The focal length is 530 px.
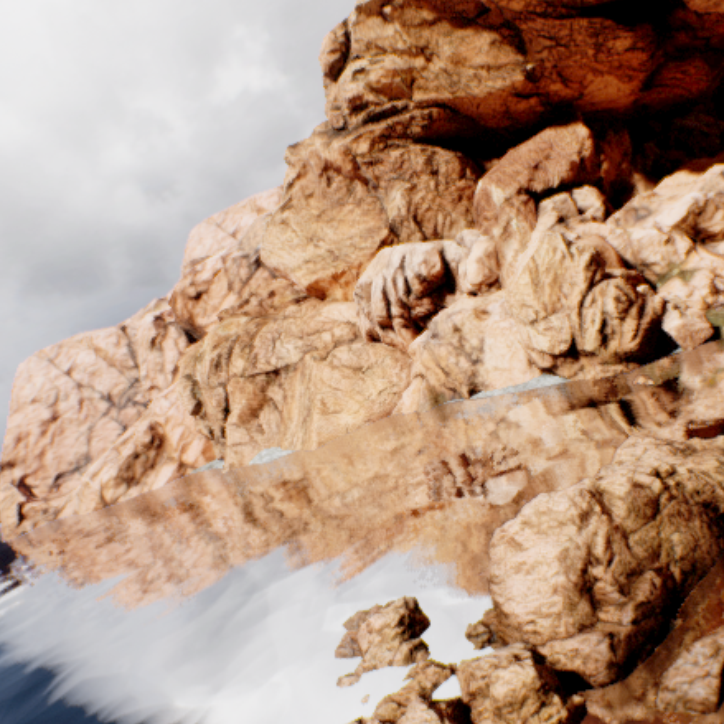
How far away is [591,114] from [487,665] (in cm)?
4593

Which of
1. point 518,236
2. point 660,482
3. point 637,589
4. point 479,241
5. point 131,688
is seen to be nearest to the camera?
point 637,589

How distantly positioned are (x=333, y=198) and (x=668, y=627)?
52.6 metres

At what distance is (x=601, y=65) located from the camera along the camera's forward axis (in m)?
36.3

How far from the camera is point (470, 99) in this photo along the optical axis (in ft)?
142

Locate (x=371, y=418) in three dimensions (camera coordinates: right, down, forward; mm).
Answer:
(914, 5104, 46026)

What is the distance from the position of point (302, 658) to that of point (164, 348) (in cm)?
7305

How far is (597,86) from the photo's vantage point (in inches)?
1526

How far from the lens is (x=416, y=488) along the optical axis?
2302cm

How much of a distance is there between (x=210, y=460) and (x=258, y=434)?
14678mm

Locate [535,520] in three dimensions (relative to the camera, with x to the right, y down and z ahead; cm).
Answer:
(349, 321, 1025)

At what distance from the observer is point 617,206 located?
4257cm

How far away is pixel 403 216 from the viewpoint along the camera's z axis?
51294mm

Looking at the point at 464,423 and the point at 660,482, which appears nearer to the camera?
the point at 660,482

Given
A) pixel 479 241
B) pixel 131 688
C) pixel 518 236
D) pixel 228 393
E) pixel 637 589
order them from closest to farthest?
pixel 637 589 < pixel 131 688 < pixel 518 236 < pixel 479 241 < pixel 228 393

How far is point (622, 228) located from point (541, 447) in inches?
827

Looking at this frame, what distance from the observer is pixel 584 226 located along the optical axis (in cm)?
3622

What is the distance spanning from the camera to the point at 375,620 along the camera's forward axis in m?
12.0

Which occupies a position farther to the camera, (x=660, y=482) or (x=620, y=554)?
(x=660, y=482)

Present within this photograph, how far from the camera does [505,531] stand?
10.7 m

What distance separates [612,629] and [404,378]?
39320 millimetres

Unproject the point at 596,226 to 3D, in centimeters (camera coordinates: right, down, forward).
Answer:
(1579, -890, 3610)

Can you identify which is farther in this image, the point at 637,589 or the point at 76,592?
the point at 76,592
